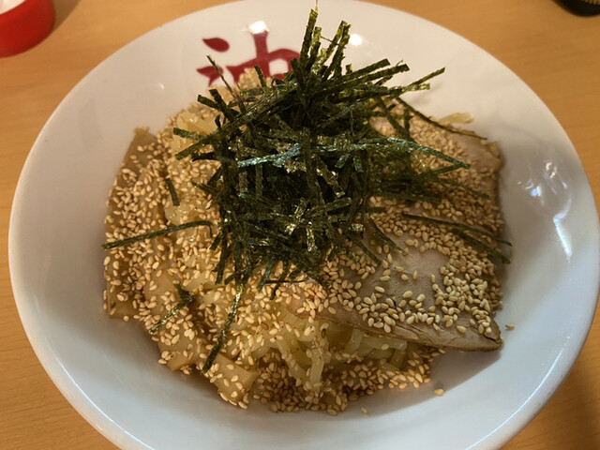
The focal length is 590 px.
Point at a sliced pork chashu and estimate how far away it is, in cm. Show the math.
Location: (425, 266)
Edge pixels: (365, 330), (500, 159)
Span in the image = √((500 − 365)² + (330 − 159)²) = 218 px
Physical span ≈ 7.6 cm
Distance from the camera = focal length × physical span / span in the image = 590 × 7.6 / 218 = 20.6 cm
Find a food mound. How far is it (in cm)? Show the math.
Location: (307, 234)
Edge pixels: (104, 246), (501, 229)
Span in the image = √((501 − 104)² + (246 − 229)²) = 397 px
Physical span ≈ 14.0 cm
Distance from the camera = focal length × physical span / span in the image = 590 × 14.0 / 397 = 20.8 cm
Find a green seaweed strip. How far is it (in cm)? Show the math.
Location: (155, 234)
Edge pixels: (102, 247), (210, 222)
Span in the image = √((210 − 102)² + (247 − 222)²) = 111 px
Physical span ≈ 3.9 cm
Distance from the camera = focal length × physical span / span in the image = 590 × 3.9 / 111 = 20.7 cm
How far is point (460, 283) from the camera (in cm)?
20.8
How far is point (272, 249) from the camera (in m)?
0.202
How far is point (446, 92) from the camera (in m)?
0.251
